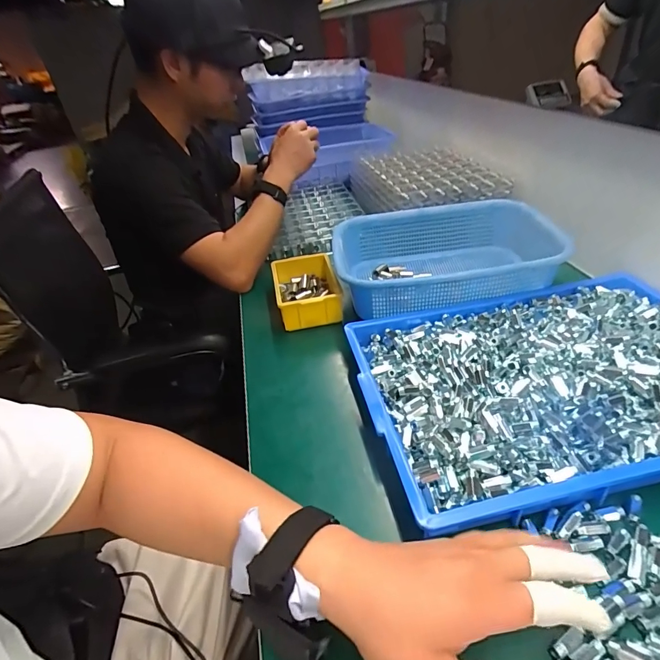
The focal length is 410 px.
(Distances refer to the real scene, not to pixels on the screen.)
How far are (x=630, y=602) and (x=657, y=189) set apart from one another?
0.58 metres

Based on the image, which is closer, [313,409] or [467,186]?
[313,409]

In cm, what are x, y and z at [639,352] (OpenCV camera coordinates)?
(33.9, 2.4, 44.8)

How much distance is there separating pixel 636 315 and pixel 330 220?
1.970 feet

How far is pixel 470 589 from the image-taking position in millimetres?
241

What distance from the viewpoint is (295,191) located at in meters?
1.07

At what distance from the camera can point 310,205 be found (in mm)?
1007

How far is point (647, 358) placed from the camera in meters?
0.43

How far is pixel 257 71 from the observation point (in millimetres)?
1148

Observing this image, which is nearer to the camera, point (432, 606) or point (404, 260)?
point (432, 606)

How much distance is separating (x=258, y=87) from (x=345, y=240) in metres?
0.85

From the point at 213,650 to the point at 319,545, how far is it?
303 millimetres

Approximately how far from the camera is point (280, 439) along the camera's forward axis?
468mm

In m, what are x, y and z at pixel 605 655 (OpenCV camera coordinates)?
(0.188, 0.222, 0.278)

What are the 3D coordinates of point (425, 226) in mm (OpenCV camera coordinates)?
(176, -191, 752)

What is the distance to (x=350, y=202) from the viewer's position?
999mm

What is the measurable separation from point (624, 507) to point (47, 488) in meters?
0.46

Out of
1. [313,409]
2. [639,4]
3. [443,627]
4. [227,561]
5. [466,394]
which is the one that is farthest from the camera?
[639,4]

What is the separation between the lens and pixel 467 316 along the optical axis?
1.831 ft

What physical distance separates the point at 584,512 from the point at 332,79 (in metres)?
1.28

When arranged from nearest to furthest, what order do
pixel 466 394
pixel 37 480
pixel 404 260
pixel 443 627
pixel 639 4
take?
pixel 443 627, pixel 37 480, pixel 466 394, pixel 404 260, pixel 639 4

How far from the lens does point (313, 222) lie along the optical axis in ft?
3.04

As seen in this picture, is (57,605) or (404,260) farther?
(404,260)
